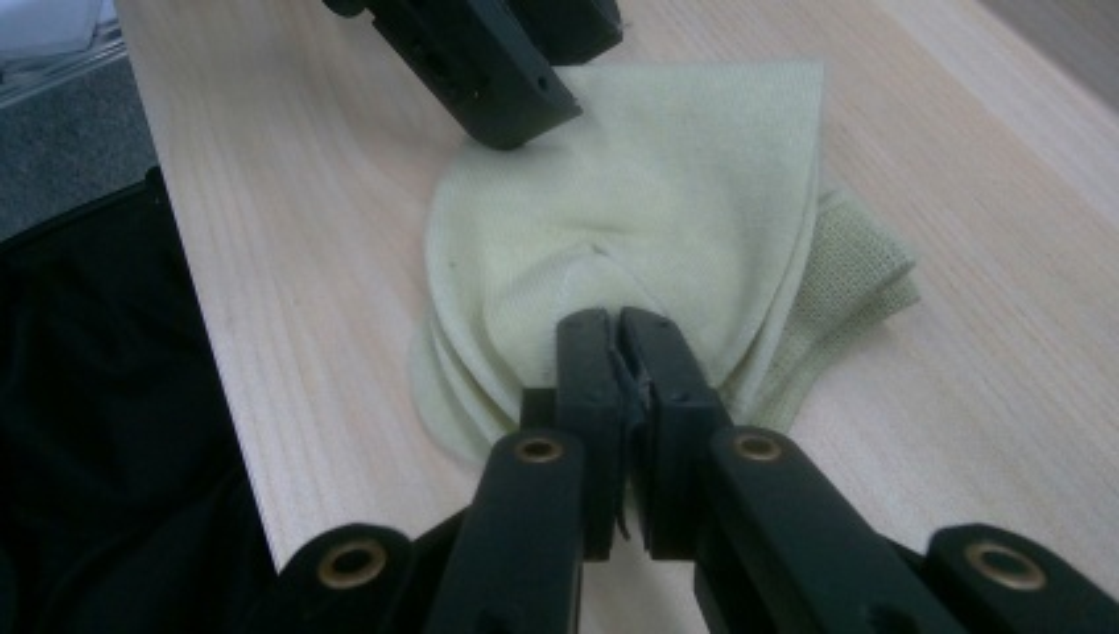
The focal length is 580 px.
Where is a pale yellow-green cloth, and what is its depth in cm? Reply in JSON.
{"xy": [655, 210], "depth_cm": 10.6}
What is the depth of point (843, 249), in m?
0.095
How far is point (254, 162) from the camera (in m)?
0.150
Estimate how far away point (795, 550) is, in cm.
5.0
